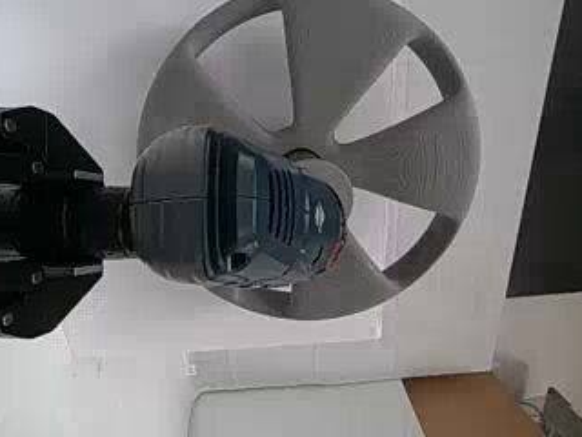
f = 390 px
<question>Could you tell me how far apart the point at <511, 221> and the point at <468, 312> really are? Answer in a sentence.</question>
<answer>I get 12 inches.</answer>
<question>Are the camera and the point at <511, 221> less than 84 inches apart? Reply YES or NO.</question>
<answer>YES.</answer>
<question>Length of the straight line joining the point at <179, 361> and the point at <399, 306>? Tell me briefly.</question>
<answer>Roughly 26 inches in a straight line.</answer>
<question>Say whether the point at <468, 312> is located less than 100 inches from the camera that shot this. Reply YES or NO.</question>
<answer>YES.</answer>
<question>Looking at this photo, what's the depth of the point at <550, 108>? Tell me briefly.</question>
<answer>Around 42 inches.</answer>
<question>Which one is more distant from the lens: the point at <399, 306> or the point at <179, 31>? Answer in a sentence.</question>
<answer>The point at <399, 306>, it's more distant.</answer>
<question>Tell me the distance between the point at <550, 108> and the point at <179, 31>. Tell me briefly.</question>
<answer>42 inches</answer>
